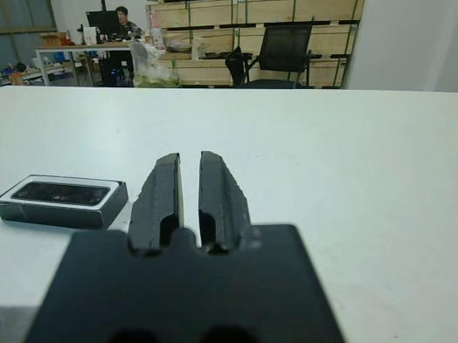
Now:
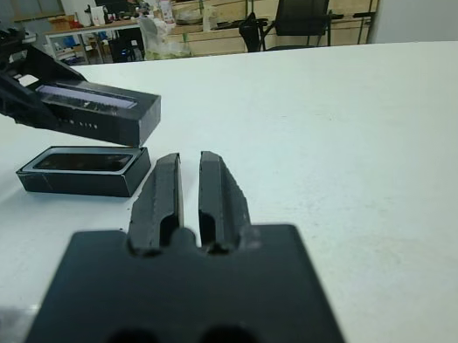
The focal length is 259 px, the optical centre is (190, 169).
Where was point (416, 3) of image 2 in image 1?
[388, 48]
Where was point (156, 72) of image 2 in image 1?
[142, 101]
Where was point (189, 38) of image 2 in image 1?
[177, 65]
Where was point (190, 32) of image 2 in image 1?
[178, 59]
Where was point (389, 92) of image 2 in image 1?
[352, 140]
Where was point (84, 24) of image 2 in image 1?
[75, 42]
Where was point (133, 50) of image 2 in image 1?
[122, 70]
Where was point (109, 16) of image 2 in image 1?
[101, 36]
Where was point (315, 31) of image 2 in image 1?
[295, 68]
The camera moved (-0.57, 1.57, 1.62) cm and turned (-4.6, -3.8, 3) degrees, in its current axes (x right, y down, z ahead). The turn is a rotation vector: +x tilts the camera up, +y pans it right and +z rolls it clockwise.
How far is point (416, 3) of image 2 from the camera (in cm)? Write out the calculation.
Match in image 1: (388, 48)
Lens distortion: too large to triangulate
Depth ≈ 189.6 cm
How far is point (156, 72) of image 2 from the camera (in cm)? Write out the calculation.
Match in image 1: (142, 101)
Lens distortion: small
Corrected for the turn = (142, 101) rotated by (4.6, 3.8, -3) degrees = (155, 81)
Parallax in y = 81 − 72 = 9 px, too small to triangulate
Depth ≈ 60.3 cm
